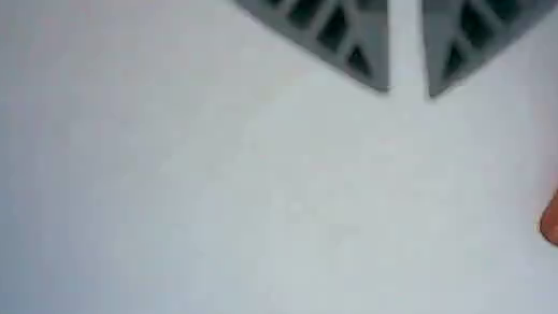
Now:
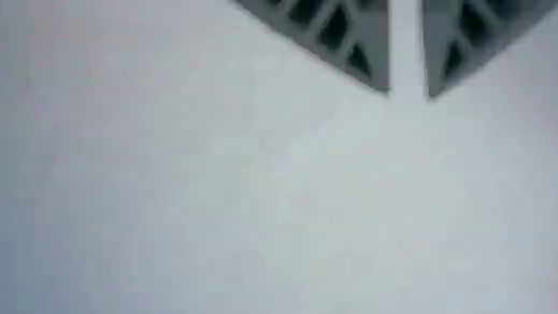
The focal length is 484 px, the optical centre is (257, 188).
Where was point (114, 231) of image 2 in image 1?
[115, 207]
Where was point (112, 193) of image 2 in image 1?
[109, 171]
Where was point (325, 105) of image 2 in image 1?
[294, 73]
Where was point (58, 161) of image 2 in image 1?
[56, 148]
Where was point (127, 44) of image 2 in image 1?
[111, 34]
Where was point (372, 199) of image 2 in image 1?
[342, 151]
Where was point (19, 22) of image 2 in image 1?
[8, 23]
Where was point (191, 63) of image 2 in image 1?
[172, 47]
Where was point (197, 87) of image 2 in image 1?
[178, 68]
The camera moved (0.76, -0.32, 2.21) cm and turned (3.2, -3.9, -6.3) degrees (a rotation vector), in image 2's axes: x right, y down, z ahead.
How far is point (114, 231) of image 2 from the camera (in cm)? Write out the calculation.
In image 1: (115, 207)
Lens distortion: small
Corrected for the turn = (115, 207) rotated by (-3.2, 3.9, 6.3) degrees = (147, 220)
Shift in x = 147 - 114 = 33 px
Pixels from centre = 147 - 257 = -110 px
Depth = (focal length · move right - pixels from centre · move ahead) / shift = (484 · 0.76 - (-110) · 2.21) / 33 = (367.84 - (-243.1)) / 33 = 610.94 / 33 = 18.5 cm
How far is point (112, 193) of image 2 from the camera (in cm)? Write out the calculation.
In image 1: (109, 171)
Lens distortion: small
Corrected for the turn = (109, 171) rotated by (-3.2, 3.9, 6.3) degrees = (146, 184)
Shift in x = 146 - 112 = 34 px
Pixels from centre = 146 - 257 = -111 px
Depth = (focal length · move right - pixels from centre · move ahead) / shift = (484 · 0.76 - (-111) · 2.21) / 34 = (367.84 - (-245.31)) / 34 = 613.15 / 34 = 18.0 cm
